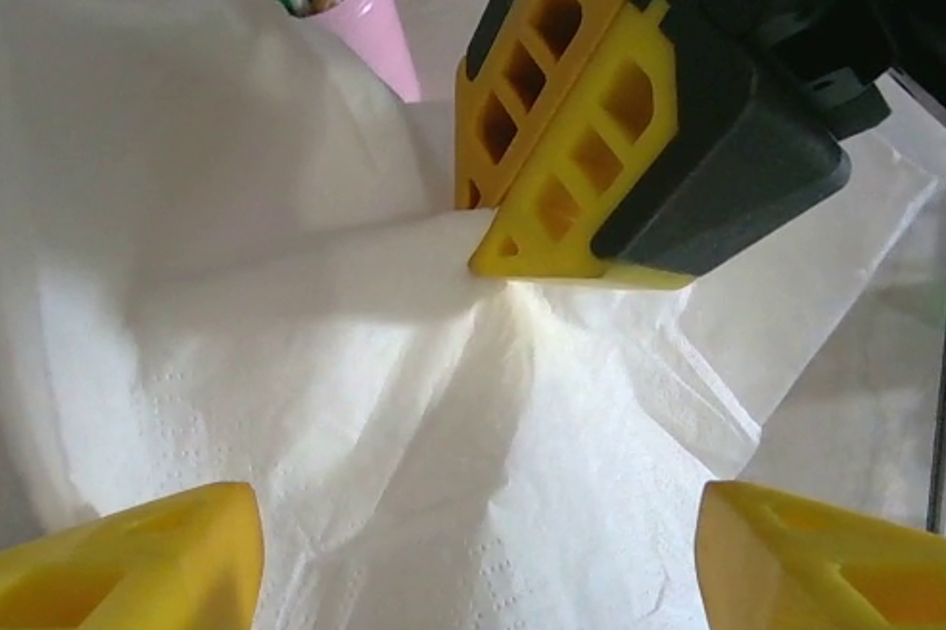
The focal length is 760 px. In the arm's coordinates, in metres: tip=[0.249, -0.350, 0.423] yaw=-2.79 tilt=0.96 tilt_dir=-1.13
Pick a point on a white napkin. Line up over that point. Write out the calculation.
White napkin: at (463, 452)
Spot straight below the gripper: (557, 619)
Error right in the picture ≈ -0.008 m
Error up in the picture ≈ 0.020 m
Picture right, in the arm's axes = (cos(yaw), sin(yaw)) = (cos(-2.79), sin(-2.79)) = (-0.939, -0.344)
Picture up, in the arm's axes = (-sin(yaw), cos(yaw)) = (0.344, -0.939)
Move = error right × picture right + error up × picture up = -0.008 × (-0.939, -0.344) + 0.020 × (0.344, -0.939) = (0.014, -0.016) m
New position = tip + move = (0.249, -0.350) + (0.014, -0.016) = (0.263, -0.366) m
Length of the move = √(0.014² + (-0.016)²) = 0.021 m
Already lined up (within 0.02 m)? 0.021 ≥ 0.02, so no
